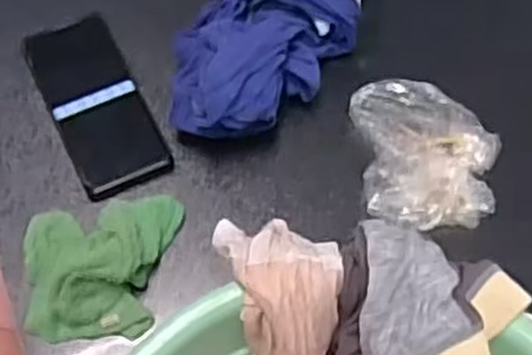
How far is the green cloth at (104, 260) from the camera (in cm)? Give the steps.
Edge pixels: (25, 232), (179, 232)
Real size across the line of sight ≈ 11.8 cm
Size in pixels = 179 − 25 = 154 px
Focal length ≈ 810 px
Depth = focal length × real size / size in pixels = 810 × 11.8 / 154 = 62.1 cm
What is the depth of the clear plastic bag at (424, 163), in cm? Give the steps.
Edge pixels: (358, 135), (498, 136)
Real size across the line of sight ≈ 11.8 cm
Size in pixels = √((498 − 358)² + (136 − 135)²) = 140 px
Depth = focal length × real size / size in pixels = 810 × 11.8 / 140 = 68.3 cm
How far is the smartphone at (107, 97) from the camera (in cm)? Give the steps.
Edge pixels: (59, 27), (132, 187)
Real size across the line of sight ≈ 14.9 cm
Size in pixels = √((132 − 59)² + (187 − 27)²) = 176 px
Depth = focal length × real size / size in pixels = 810 × 14.9 / 176 = 68.6 cm
